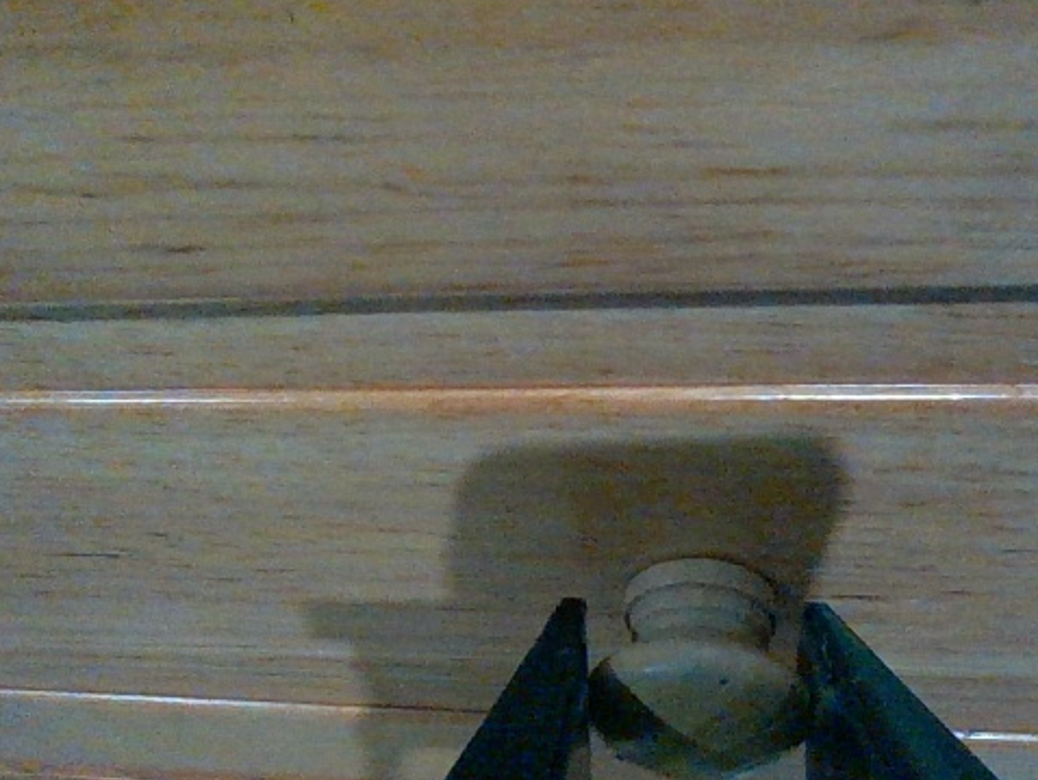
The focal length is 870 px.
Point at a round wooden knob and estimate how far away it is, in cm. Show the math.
Location: (695, 692)
Edge pixels: (686, 557), (706, 777)
Apparent span = √((706 - 686)² + (777 - 557)²) = 221 px
Physical span ≈ 2.3 cm
Depth = focal length · physical span / apparent span = 870 · 2.3 / 221 = 9.1 cm
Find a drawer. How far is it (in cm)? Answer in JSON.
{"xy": [248, 507], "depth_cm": 9.7}
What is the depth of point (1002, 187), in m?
0.064
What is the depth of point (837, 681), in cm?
8.3
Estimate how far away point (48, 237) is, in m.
0.074
